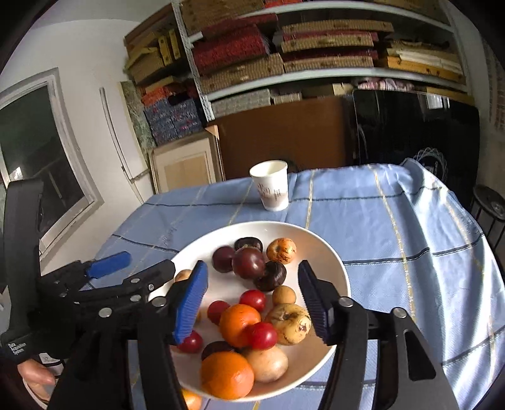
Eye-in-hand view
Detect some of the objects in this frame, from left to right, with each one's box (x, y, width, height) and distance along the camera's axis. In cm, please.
wooden picture frame: [150, 126, 75, 68]; 127.1 cm
white bowl: [172, 221, 179, 180]; 14.2 cm
red cherry tomato: [177, 330, 26, 24]; 17.0 cm
red cherry tomato: [207, 300, 23, 25]; 19.9 cm
orange fruit: [219, 304, 42, 44]; 16.3 cm
brown chestnut: [234, 237, 29, 15]; 28.8 cm
red cherry tomato: [239, 290, 27, 23]; 20.1 cm
red cherry tomato: [246, 322, 31, 28]; 14.2 cm
white paper cup: [249, 160, 40, 51]; 34.4 cm
brown chestnut: [253, 261, 34, 31]; 22.5 cm
small brown longan: [272, 285, 24, 21]; 19.8 cm

